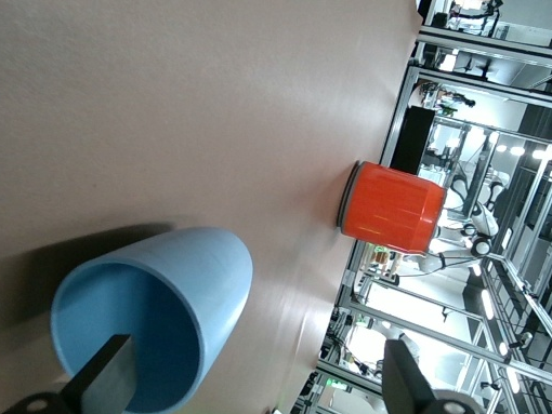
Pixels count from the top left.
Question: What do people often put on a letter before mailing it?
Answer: A postage stamp

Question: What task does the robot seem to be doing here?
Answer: Picking up or stacking cups

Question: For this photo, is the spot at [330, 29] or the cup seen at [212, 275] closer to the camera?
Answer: cup seen at [212, 275]

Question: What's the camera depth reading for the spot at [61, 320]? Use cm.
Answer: 19.6

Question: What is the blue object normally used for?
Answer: It is normally used for holding a drink.

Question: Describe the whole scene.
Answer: A blue cup and a red cup are on a plain, light brownish surface, with dark gripper fingers at the edge of the view. The picture looks turned on its side. Behind the surface is a bright lab-like space with metal frames, lights and what look like robot arms.

